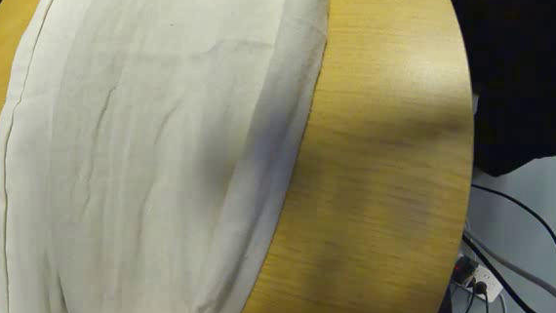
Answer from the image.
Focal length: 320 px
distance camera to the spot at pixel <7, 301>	0.188m
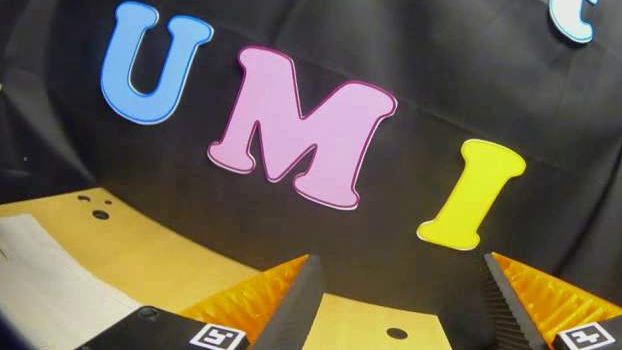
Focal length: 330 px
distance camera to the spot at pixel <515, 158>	0.598m
